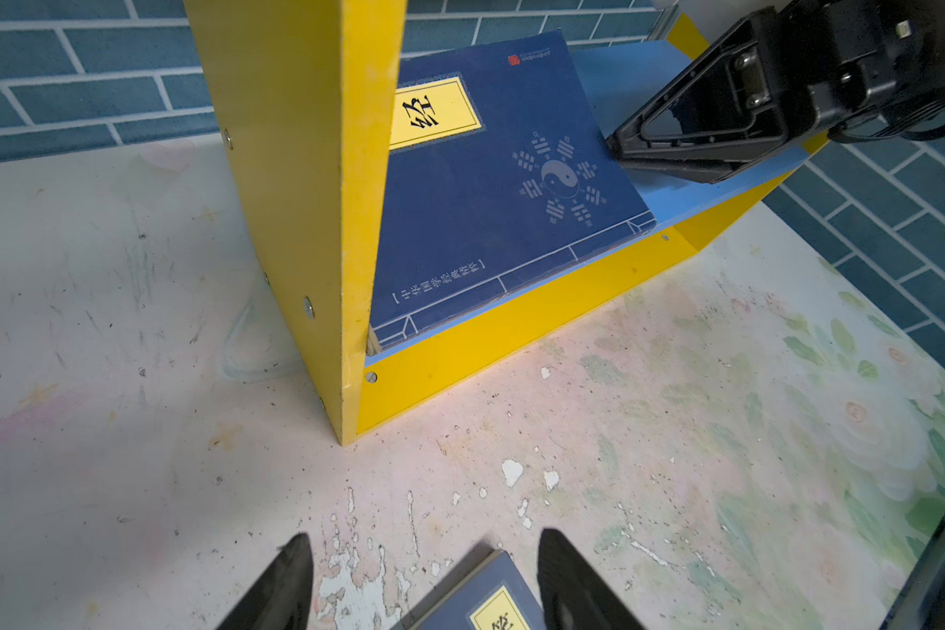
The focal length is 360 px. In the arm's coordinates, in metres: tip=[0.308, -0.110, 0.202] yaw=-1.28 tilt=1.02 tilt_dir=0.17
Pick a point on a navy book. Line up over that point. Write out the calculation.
Navy book: pixel (511, 198)
Going straight down, the gripper lands at: (368, 563)
Offset right in the image ≈ 0.057 m
Offset up in the image ≈ 0.162 m
Image right, in the arm's axes = (cos(yaw), sin(yaw)) = (cos(-1.28), sin(-1.28)) = (0.287, -0.958)
Image up, in the arm's axes = (-sin(yaw), cos(yaw)) = (0.958, 0.287)
Move = offset right * image right + offset up * image up = 0.057 * (0.287, -0.958) + 0.162 * (0.958, 0.287) = (0.172, -0.008) m
Goal = tip + move = (0.308, -0.110) + (0.172, -0.008) = (0.480, -0.118) m
Distance to move = sqrt(0.172^2 + (-0.008)^2) = 0.172 m
Lined up before the move (within 0.02 m)? 0.172 >= 0.02, so no
